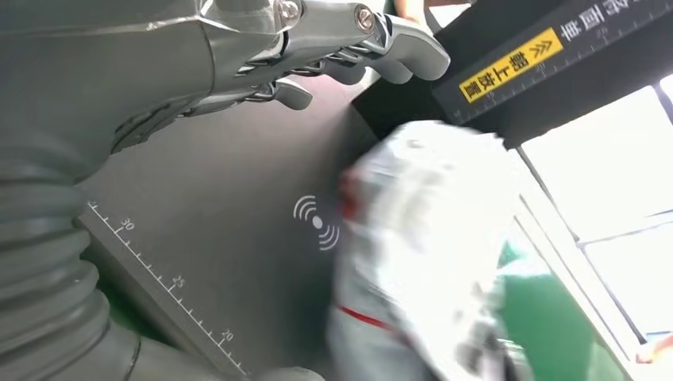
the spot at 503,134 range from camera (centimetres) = 17.4
